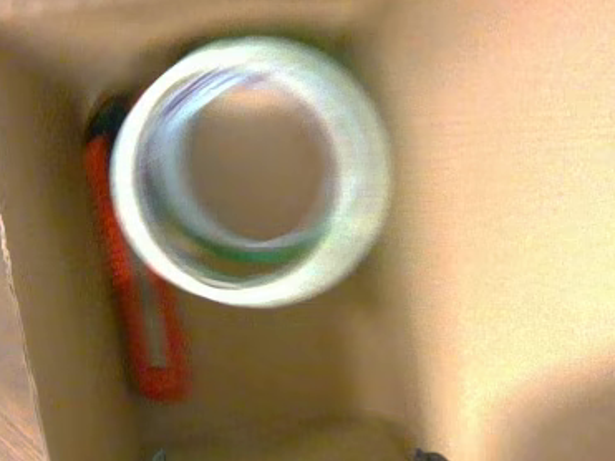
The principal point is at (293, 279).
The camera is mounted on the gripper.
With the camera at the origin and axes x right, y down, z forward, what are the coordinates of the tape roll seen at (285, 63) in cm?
(-0.3, -7.8, 19.3)

